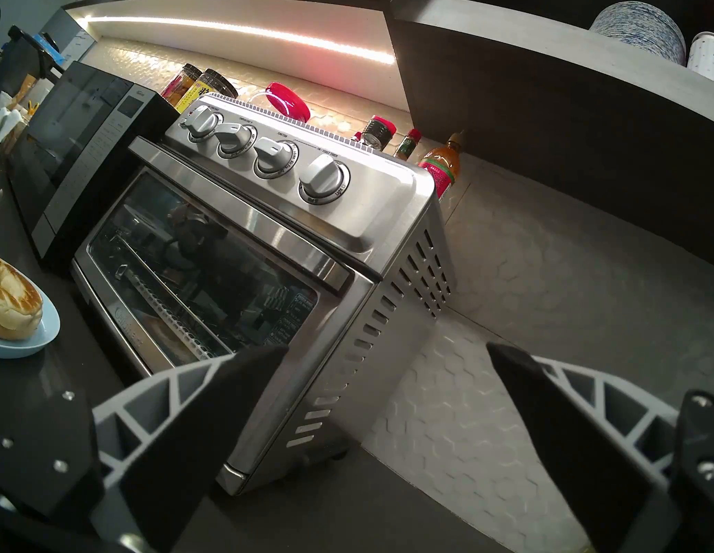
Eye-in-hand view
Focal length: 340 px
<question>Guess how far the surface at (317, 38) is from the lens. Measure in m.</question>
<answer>0.69 metres</answer>
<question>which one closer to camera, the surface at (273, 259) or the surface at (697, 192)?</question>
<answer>The surface at (273, 259)</answer>
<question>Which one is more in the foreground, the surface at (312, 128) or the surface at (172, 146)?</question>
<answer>The surface at (312, 128)</answer>
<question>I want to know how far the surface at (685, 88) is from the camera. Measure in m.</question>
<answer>0.30 metres</answer>
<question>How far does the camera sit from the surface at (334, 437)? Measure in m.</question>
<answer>0.40 metres</answer>
